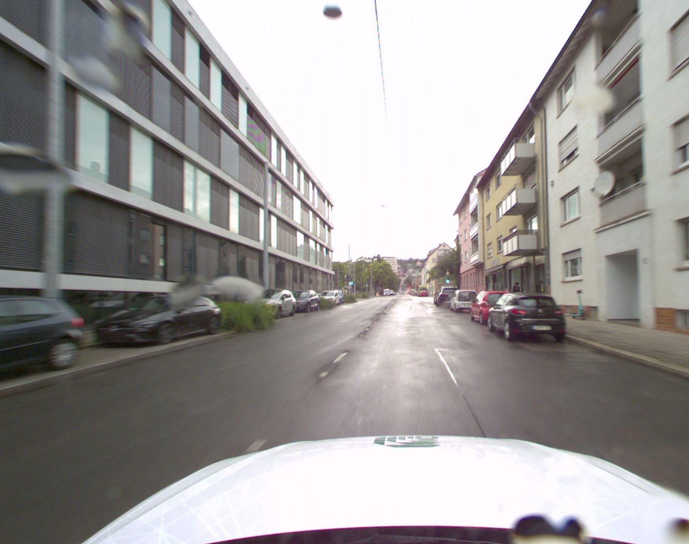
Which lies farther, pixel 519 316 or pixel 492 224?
pixel 492 224

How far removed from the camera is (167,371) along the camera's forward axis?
327 inches

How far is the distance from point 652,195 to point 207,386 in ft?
43.5

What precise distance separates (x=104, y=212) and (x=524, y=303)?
16.1m

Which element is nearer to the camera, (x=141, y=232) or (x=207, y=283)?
(x=141, y=232)

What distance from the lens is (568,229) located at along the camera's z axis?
57.5 feet

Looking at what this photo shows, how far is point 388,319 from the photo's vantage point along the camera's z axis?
19.9m

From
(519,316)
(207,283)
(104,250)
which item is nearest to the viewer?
(519,316)

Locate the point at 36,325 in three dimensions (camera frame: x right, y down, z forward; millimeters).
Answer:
(-5573, 991, 8158)

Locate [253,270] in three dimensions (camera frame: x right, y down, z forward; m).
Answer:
(-6.71, -0.06, 31.85)

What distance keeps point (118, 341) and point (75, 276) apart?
17.0 ft

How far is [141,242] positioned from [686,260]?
20665mm

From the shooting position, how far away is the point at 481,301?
16665 mm

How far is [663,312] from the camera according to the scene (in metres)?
10.6

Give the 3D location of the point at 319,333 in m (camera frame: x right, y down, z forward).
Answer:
(-0.80, 2.23, 14.69)

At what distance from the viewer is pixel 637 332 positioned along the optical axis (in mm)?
10553

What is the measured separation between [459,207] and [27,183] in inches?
1769

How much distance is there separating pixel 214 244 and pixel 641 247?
22.6m

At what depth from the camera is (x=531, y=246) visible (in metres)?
21.4

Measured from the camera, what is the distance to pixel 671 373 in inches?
251

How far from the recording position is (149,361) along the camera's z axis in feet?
31.6

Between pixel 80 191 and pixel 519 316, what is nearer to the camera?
pixel 519 316

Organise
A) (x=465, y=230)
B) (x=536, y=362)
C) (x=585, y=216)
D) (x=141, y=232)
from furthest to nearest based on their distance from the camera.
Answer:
1. (x=465, y=230)
2. (x=141, y=232)
3. (x=585, y=216)
4. (x=536, y=362)
